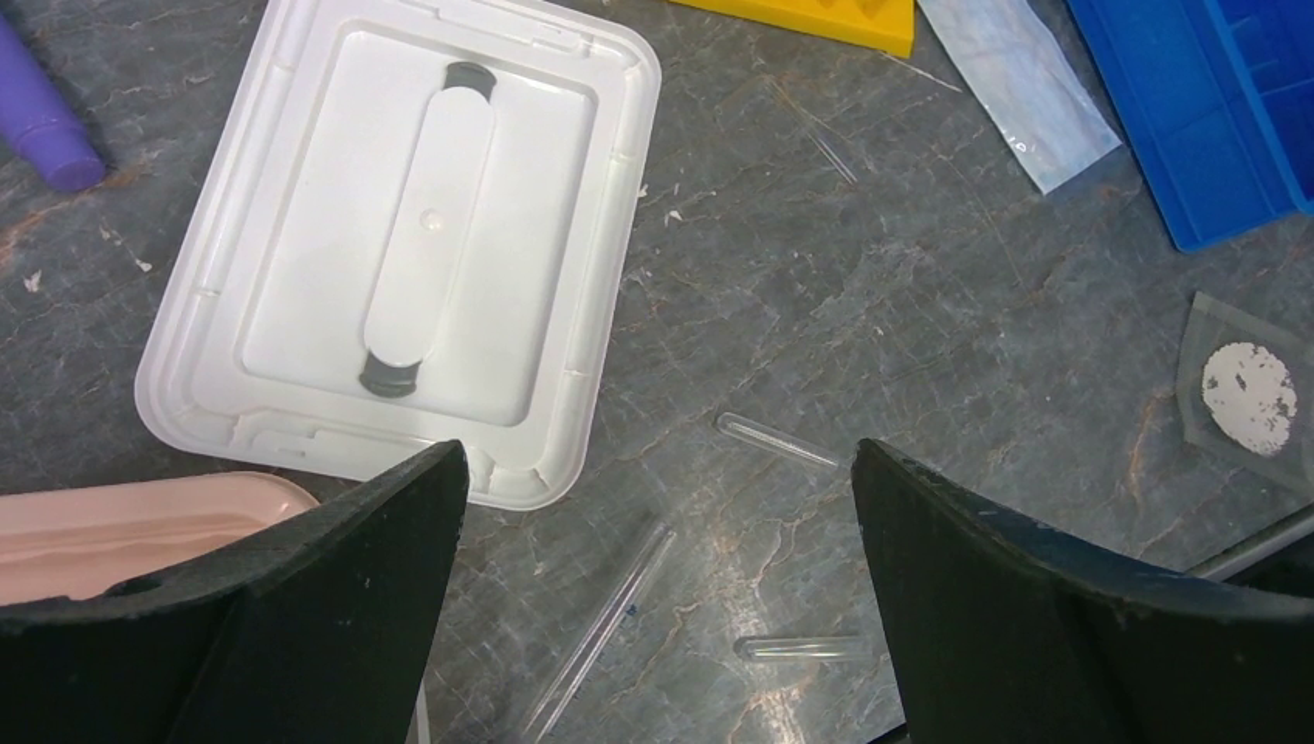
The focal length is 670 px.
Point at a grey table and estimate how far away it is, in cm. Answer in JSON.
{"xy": [928, 309], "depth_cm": 44.1}
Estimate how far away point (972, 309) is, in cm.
44.9
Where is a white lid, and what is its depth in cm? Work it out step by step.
Pixel: (389, 233)
Edge pixels: (202, 193), (618, 278)
Size in pixels = √((618 - 202)² + (278 - 193)²) = 425 px
True size ≈ 22.2 cm
Distance = focal length · true size / size in pixels = 670 · 22.2 / 425 = 35.0 cm
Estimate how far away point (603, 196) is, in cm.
39.4
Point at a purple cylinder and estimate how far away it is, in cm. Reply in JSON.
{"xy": [48, 123], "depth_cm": 32.0}
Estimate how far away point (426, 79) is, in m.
0.388
